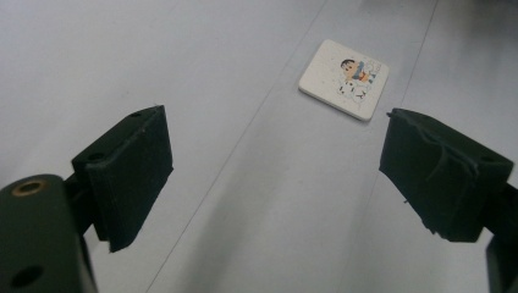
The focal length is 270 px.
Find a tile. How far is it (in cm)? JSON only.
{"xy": [345, 78], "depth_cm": 20.3}
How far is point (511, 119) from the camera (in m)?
0.20
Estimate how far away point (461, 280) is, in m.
0.15
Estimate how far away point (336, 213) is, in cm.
16.3
